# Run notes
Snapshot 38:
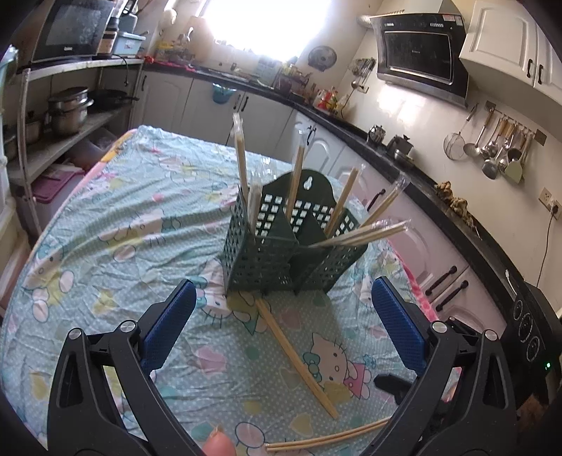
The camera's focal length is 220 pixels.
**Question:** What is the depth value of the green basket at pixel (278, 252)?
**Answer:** Approx. 240 millimeters

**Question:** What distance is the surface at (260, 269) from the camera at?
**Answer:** Approx. 254 millimeters

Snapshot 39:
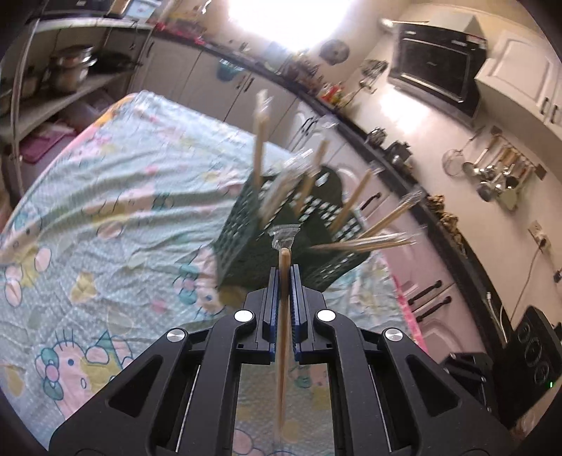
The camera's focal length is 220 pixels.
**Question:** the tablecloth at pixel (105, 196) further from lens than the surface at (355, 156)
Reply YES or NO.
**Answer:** NO

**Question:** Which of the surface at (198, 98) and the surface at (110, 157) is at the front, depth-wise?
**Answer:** The surface at (110, 157)

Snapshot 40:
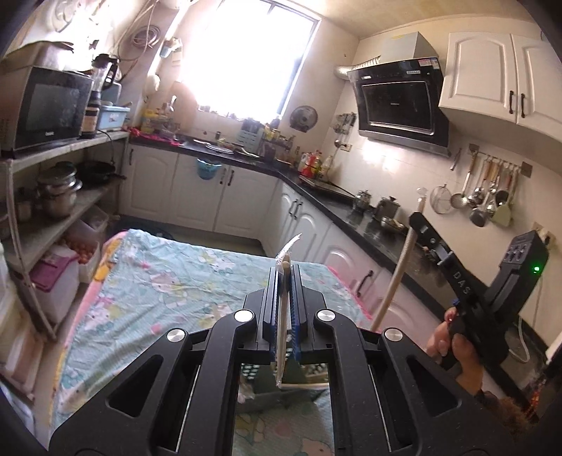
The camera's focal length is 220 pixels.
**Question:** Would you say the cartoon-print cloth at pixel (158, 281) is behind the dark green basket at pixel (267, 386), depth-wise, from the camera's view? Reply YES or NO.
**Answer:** YES

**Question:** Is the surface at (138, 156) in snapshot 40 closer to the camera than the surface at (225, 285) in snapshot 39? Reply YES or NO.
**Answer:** NO

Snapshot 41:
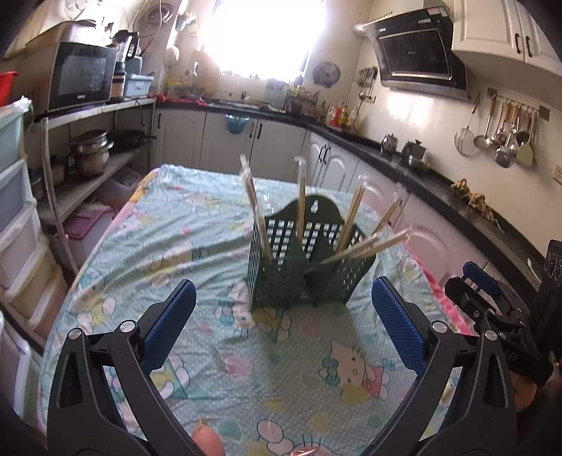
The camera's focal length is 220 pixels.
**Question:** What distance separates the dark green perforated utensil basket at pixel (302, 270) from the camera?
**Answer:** Approx. 277 millimeters

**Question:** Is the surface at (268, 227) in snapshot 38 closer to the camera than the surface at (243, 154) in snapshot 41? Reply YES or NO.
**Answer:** YES

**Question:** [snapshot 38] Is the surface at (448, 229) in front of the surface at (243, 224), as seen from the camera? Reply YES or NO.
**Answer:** NO

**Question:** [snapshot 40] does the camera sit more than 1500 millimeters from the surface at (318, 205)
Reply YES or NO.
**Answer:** NO

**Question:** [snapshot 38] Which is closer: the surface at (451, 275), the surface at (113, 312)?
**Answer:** The surface at (113, 312)

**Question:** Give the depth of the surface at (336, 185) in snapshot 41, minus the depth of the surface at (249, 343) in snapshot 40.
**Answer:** 1140 millimeters

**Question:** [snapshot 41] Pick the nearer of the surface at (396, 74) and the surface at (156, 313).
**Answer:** The surface at (156, 313)

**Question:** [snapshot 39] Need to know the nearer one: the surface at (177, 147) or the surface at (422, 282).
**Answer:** The surface at (177, 147)

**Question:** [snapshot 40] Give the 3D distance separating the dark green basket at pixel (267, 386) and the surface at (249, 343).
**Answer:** Approx. 244 millimeters

